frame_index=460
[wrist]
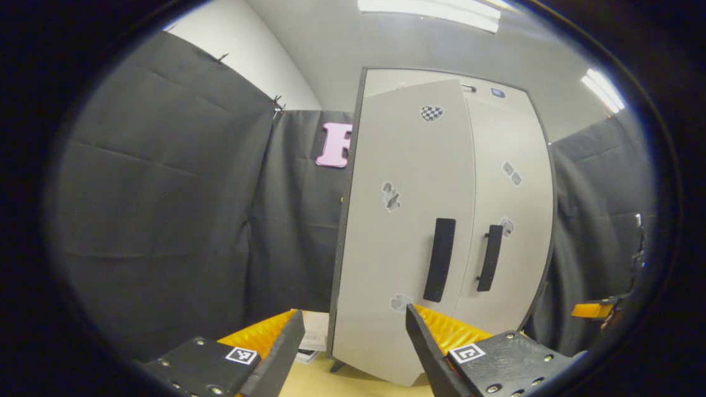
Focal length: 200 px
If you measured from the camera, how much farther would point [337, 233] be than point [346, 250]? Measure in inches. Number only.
23.4
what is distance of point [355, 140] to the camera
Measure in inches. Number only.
19.0
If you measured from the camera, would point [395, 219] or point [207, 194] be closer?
point [395, 219]
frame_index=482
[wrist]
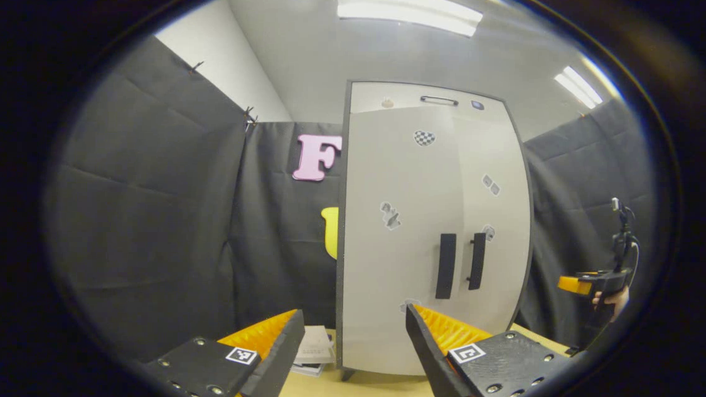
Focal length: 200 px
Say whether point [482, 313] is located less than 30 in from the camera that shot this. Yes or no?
Yes
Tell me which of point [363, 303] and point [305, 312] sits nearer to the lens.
point [363, 303]
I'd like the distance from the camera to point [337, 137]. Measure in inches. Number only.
47.5
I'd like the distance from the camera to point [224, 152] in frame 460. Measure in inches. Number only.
34.4
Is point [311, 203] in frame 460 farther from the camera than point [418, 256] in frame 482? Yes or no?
Yes
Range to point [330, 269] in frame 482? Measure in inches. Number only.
38.7
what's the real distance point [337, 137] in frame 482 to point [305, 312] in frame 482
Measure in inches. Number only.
46.8
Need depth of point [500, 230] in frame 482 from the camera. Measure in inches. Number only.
17.7
